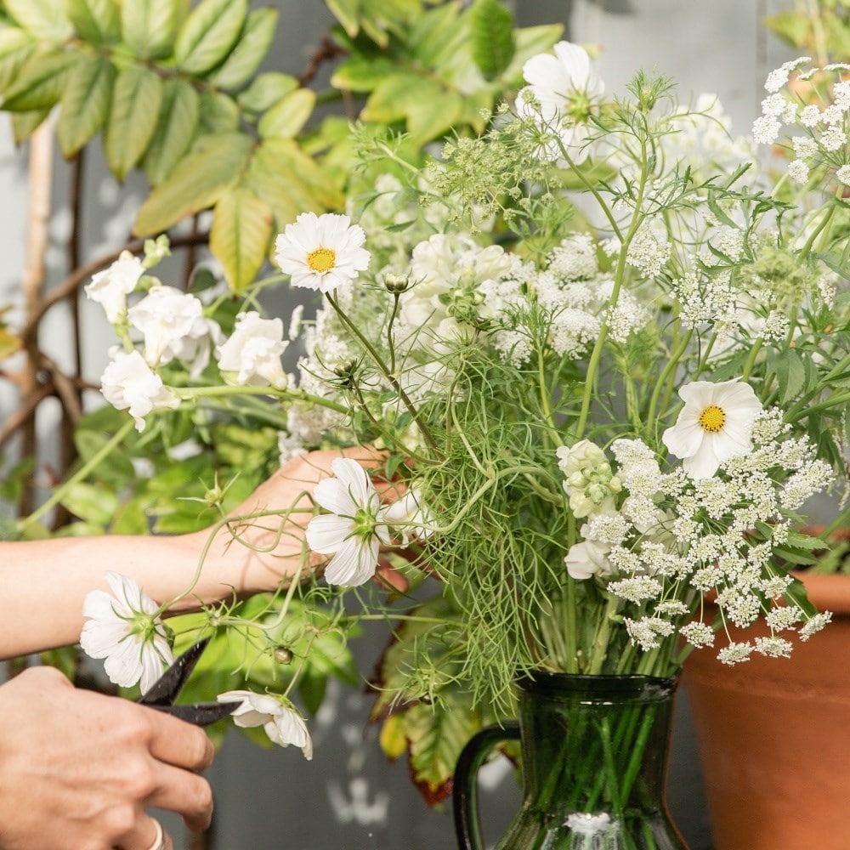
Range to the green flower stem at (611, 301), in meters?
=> 0.90 meters
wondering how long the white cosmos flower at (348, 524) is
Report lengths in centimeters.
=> 7 centimeters
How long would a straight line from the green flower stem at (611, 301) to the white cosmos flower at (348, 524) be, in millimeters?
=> 204 millimeters
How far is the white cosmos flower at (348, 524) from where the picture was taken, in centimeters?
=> 86 centimeters
